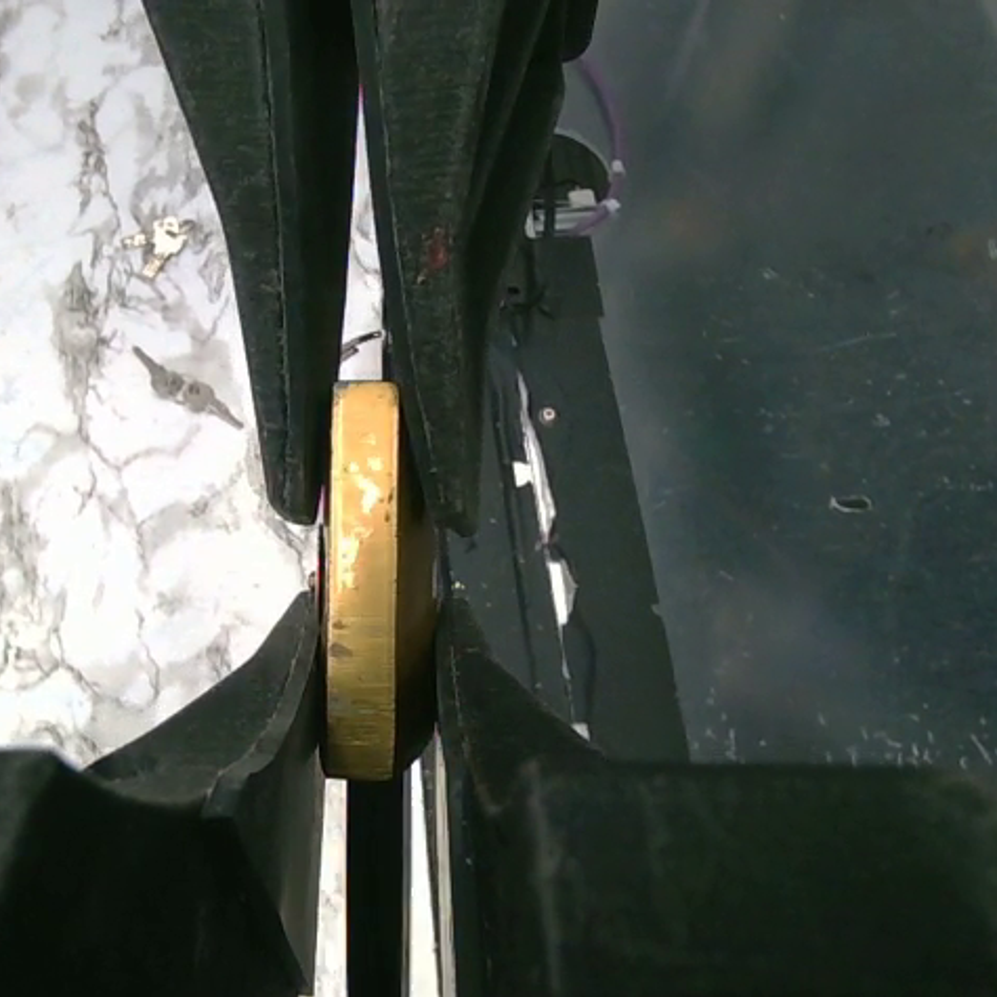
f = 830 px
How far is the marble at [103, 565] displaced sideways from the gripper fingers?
18.6 centimeters to the left.
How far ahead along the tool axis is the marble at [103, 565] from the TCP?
21.1 centimeters.
